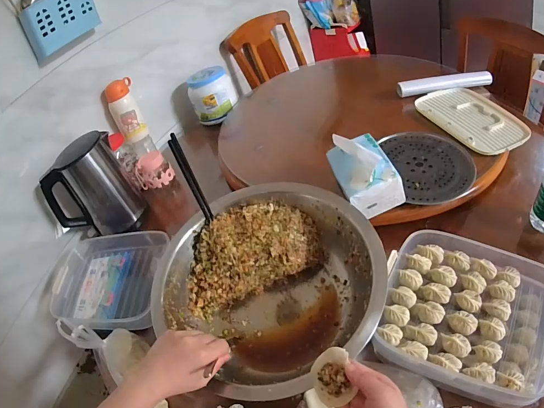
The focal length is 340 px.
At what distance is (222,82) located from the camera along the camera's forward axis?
3.231ft

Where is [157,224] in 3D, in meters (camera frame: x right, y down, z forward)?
(-0.331, 0.053, 0.948)

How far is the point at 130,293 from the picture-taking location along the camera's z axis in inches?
24.36

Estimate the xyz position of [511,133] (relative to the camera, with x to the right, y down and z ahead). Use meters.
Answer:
(0.550, -0.184, 0.639)

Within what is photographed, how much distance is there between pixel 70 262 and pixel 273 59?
3.877 ft

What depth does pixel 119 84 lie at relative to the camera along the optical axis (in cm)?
83.6

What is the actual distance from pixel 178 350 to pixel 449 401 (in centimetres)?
36.4

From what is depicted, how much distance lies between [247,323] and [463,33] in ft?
3.986

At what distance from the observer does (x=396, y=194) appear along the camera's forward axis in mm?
535

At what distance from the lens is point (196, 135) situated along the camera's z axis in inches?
47.63

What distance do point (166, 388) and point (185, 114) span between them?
98.8 cm

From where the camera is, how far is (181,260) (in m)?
0.560

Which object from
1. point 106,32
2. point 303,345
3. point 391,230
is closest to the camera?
point 303,345

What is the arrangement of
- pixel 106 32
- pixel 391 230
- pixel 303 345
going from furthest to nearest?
pixel 106 32
pixel 391 230
pixel 303 345

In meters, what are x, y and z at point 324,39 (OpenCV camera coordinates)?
(0.290, -0.981, 1.833)

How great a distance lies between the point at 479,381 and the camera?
0.319 m

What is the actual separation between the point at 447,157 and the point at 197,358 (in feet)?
1.963

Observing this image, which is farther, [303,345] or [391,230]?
[391,230]

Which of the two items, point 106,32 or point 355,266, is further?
point 106,32

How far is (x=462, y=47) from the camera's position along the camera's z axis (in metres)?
1.039

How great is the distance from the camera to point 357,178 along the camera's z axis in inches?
20.71

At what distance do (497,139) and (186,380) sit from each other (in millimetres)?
757
